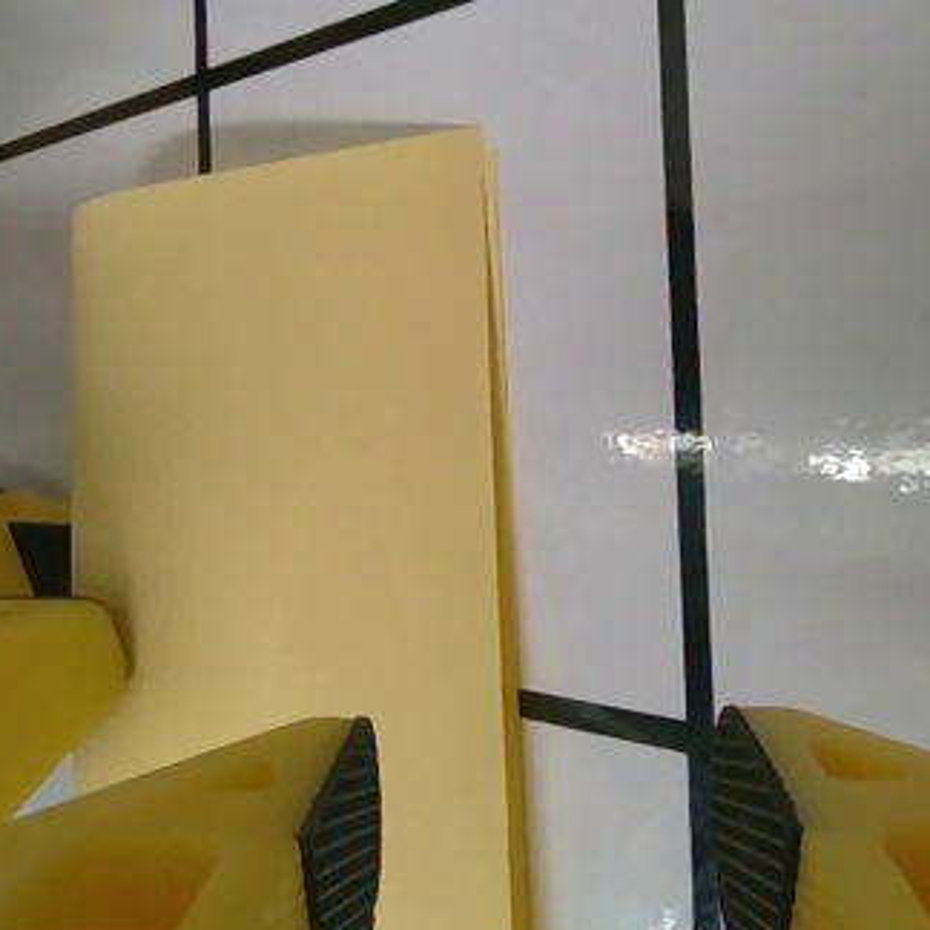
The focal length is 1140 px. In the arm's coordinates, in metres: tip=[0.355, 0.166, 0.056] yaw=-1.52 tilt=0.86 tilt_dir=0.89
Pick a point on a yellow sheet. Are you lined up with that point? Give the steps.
Yellow sheet: pixel (288, 351)
Going straight down, the gripper lands at: (808, 678)
Offset right in the image ≈ -0.086 m
Offset up in the image ≈ 0.041 m
Image right, in the arm's axes = (cos(yaw), sin(yaw)) = (cos(-1.52), sin(-1.52)) = (0.051, -0.999)
Image up, in the arm's axes = (-sin(yaw), cos(yaw)) = (0.999, 0.051)
Move = offset right × image right + offset up × image up = -0.086 × (0.051, -0.999) + 0.041 × (0.999, 0.051) = (0.037, 0.088) m
Goal = tip + move = (0.355, 0.166) + (0.037, 0.088) = (0.392, 0.254) m
Distance to move = √(0.037² + 0.088²) = 0.095 m
Lined up (within 0.02 m)? 0.095 ≥ 0.02, so no
